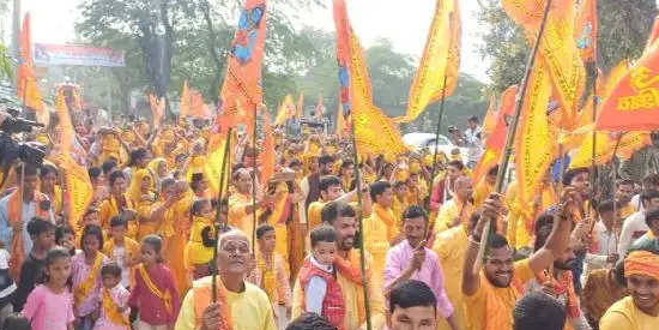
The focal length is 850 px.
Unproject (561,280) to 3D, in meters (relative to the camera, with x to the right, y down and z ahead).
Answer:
(1.36, 0.67, 5.00)

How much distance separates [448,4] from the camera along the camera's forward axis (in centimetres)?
547

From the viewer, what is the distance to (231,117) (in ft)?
15.5

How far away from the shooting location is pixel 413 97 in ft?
17.8

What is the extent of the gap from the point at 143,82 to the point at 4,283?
1233 inches

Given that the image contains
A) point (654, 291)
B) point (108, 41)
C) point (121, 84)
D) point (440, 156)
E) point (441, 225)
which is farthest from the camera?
point (121, 84)

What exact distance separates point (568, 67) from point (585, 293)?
1876 mm

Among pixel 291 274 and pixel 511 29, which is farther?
pixel 511 29

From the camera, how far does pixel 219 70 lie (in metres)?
34.1

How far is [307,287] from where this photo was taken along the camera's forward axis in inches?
183

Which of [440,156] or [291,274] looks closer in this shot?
[291,274]

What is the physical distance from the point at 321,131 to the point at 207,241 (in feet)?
58.6

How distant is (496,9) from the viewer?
19.8 meters

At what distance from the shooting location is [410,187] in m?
11.5

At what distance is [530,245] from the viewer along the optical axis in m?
6.57

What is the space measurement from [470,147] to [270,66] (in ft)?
76.3

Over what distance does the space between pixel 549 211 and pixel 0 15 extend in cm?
3823

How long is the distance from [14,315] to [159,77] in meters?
30.9

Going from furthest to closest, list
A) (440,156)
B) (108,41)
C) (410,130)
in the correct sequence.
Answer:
1. (410,130)
2. (108,41)
3. (440,156)

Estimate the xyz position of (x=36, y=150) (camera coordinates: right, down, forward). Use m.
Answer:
(-1.50, -0.07, 4.34)

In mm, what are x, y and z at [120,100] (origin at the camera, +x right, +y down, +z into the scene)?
(-12866, -3981, 52242)

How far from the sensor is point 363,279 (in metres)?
4.29

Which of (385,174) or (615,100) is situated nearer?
(615,100)
